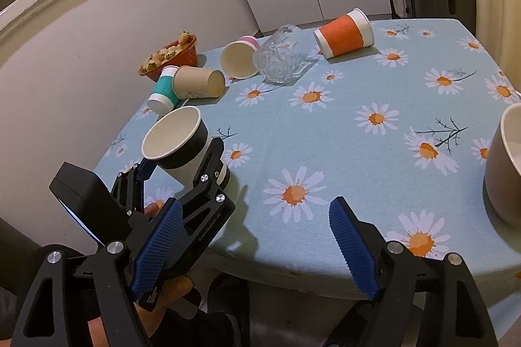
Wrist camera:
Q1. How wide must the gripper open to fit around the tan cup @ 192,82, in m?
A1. about 0.057 m

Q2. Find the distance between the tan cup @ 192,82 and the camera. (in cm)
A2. about 40.6 cm

